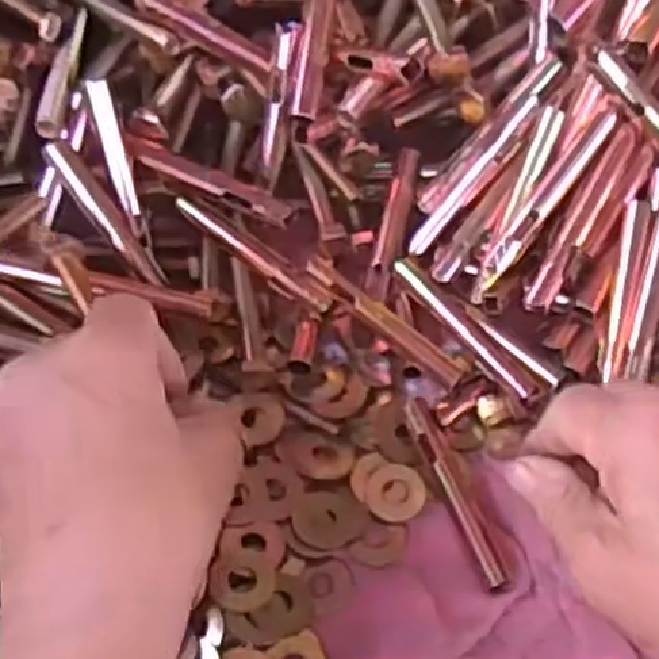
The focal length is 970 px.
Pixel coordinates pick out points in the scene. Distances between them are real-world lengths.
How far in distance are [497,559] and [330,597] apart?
6.6 cm

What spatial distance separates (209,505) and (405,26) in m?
0.23

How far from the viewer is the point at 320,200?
1.452 ft

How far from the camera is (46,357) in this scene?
0.31 metres

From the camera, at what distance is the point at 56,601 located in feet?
0.90

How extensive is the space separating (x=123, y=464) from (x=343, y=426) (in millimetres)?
128

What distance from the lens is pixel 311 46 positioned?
0.42 meters

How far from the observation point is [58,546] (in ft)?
0.92

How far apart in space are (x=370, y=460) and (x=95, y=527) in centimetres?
13.9

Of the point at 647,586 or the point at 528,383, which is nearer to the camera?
the point at 647,586

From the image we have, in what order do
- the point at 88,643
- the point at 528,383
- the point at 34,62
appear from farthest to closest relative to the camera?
the point at 34,62 > the point at 528,383 > the point at 88,643

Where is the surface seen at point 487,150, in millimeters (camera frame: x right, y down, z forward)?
(69, -75, 432)

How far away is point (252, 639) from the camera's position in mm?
350

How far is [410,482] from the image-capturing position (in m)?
0.39

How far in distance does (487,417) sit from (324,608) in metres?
0.10

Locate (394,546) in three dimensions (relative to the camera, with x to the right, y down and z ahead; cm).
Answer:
(2.5, 8.5, 37.5)

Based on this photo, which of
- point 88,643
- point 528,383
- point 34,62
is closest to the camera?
point 88,643

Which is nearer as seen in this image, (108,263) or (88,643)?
(88,643)

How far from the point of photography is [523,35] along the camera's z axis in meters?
0.44

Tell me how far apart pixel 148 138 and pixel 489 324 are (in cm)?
16.2

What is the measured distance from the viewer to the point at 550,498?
0.32 metres

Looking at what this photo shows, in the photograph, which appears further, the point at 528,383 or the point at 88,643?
the point at 528,383

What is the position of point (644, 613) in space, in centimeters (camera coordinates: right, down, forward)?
(9.3, 8.3, 27.0)
